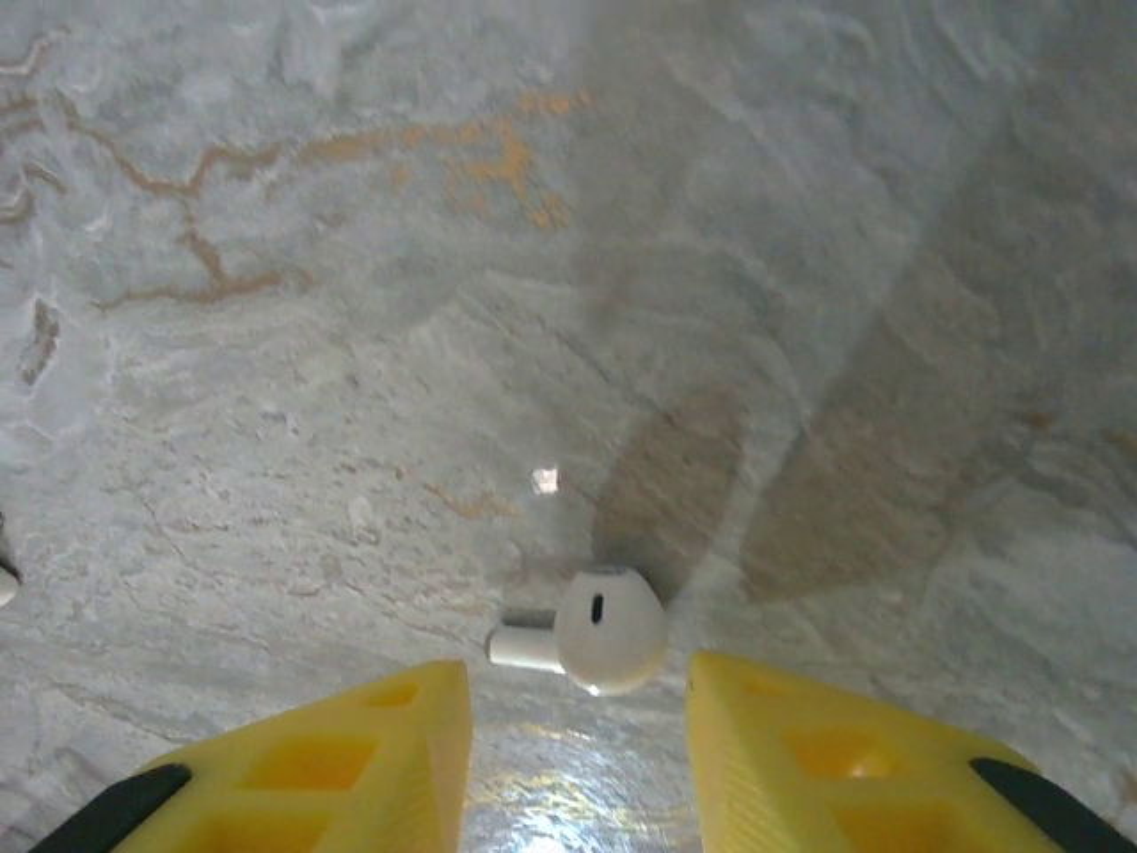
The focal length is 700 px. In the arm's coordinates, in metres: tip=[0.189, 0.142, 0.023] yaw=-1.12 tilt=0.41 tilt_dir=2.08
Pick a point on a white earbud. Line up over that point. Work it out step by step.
White earbud: pixel (606, 640)
Going straight down, the gripper lands at: (579, 689)
Gap right in the picture ≈ 0.003 m
Gap up in the picture ≈ 0.008 m
Picture right, in the arm's axes = (cos(yaw), sin(yaw)) = (cos(-1.12), sin(-1.12)) = (0.436, -0.900)
Picture up, in the arm's axes = (-sin(yaw), cos(yaw)) = (0.900, 0.436)
Move = gap right * picture right + gap up * picture up = 0.003 * (0.436, -0.900) + 0.008 * (0.900, 0.436) = (0.009, 0.001) m
New position = tip + move = (0.189, 0.142) + (0.009, 0.001) = (0.198, 0.143) m
Distance to move = sqrt(0.009^2 + 0.001^2) = 0.009 m
Already lined up (within 0.02 m)? 0.009 < 0.02, so yes
